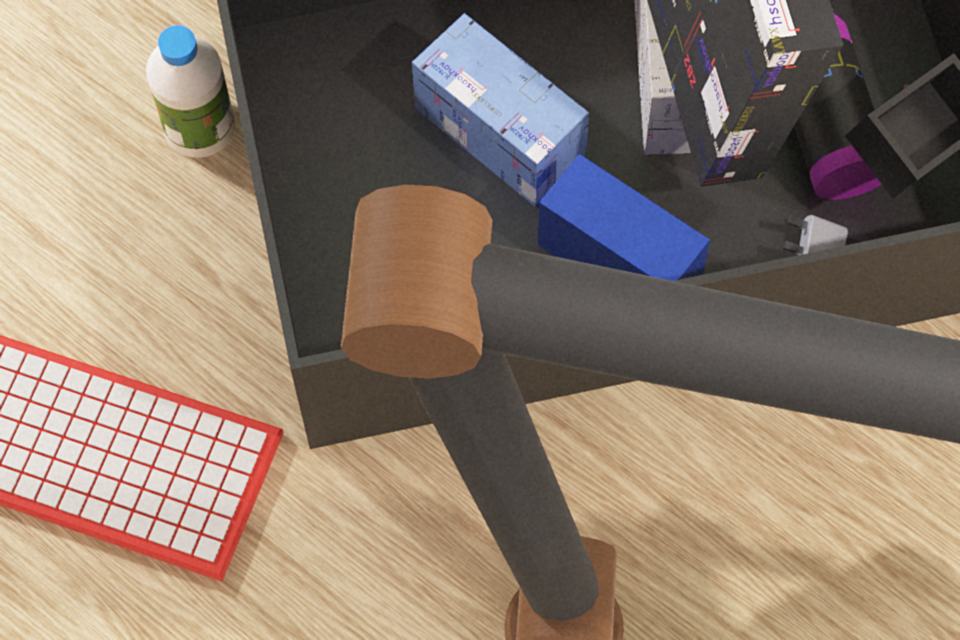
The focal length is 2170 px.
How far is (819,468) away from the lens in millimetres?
1716

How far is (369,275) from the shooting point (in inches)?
41.21

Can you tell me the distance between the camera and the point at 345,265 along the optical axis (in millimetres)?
1787

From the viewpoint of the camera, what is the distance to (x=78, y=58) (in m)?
1.871

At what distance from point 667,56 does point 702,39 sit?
0.086m

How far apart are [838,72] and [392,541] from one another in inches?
20.78

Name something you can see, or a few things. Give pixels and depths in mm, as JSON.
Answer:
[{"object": "bottle", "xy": [190, 93], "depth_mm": 1739}, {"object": "plug", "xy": [816, 235], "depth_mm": 1763}]

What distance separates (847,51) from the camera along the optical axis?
1.794m

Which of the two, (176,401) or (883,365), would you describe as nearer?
(883,365)

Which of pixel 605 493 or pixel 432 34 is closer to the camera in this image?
pixel 605 493

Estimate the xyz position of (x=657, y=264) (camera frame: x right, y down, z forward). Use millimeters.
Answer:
(139, -43, 1696)

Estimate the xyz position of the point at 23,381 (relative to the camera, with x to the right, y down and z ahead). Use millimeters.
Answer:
(-364, 49, 1734)

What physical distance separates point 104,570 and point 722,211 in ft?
1.904

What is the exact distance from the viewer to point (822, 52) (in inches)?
60.14

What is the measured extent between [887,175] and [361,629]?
1.763ft

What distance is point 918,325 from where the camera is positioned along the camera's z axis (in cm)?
176.4

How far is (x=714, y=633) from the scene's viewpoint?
5.461ft

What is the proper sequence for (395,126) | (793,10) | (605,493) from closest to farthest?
(793,10) → (605,493) → (395,126)
